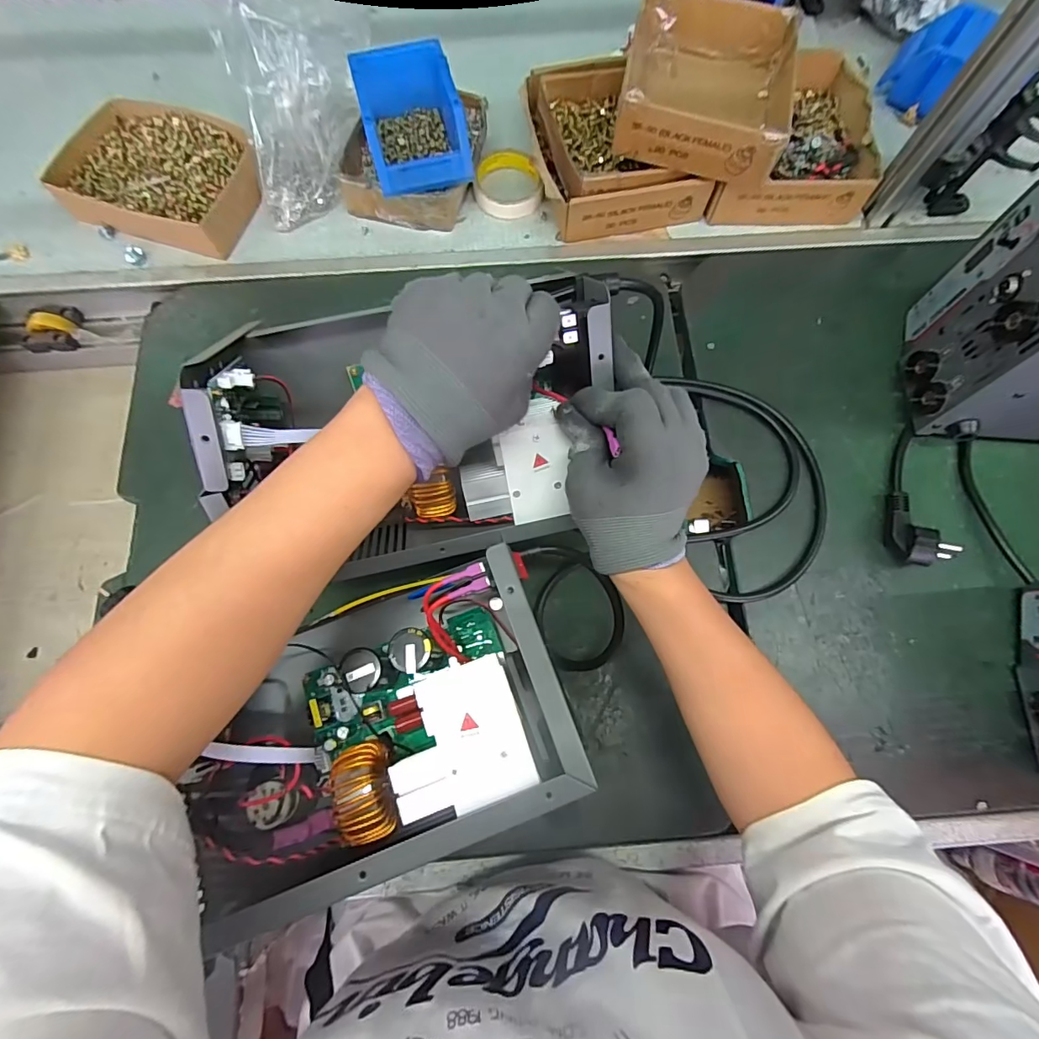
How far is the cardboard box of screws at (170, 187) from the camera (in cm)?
59.8
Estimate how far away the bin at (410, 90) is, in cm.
56.0
